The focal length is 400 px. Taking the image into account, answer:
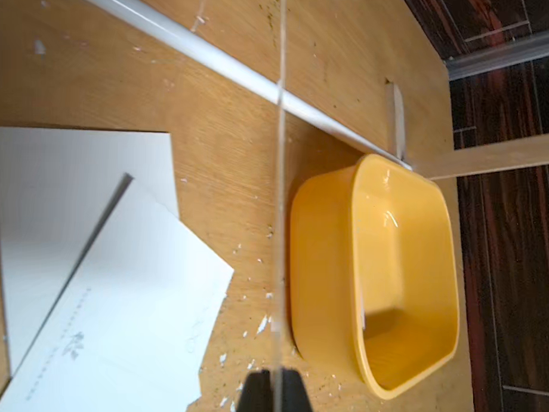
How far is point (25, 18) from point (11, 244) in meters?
0.093

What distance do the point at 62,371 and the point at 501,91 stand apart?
0.862 m

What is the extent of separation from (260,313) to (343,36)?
0.987 ft

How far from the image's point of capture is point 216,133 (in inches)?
10.34

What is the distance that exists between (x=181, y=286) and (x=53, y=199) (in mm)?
84

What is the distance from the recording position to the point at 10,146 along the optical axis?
6.40 inches

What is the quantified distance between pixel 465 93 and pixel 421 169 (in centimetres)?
44.5

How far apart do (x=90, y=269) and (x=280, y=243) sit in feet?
0.459

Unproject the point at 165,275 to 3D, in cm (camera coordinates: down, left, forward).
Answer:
(3.5, 6.0, 22.3)

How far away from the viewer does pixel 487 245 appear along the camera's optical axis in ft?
2.498

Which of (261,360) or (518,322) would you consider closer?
(261,360)

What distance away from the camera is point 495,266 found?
2.456 ft

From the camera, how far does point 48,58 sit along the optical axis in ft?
0.580

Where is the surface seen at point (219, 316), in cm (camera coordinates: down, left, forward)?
(6.2, 3.4, 25.4)

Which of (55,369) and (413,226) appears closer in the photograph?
(55,369)

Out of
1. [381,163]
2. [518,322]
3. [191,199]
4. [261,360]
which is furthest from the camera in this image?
[518,322]

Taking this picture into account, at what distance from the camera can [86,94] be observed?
0.626 ft

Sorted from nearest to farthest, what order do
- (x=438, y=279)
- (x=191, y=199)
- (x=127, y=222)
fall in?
(x=127, y=222)
(x=191, y=199)
(x=438, y=279)

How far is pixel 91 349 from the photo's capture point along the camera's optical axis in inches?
7.38

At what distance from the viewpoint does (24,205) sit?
0.166m

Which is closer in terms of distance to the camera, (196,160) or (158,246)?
(158,246)

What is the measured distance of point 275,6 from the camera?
1.092ft

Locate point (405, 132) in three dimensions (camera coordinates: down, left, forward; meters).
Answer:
(-0.098, -0.182, 0.557)
